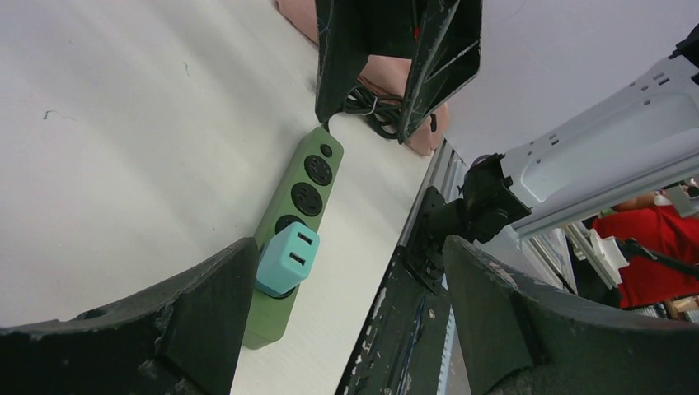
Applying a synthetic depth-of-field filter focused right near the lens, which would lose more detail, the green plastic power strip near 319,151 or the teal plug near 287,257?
the green plastic power strip

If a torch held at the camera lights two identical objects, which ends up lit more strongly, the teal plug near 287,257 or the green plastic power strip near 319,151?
the teal plug

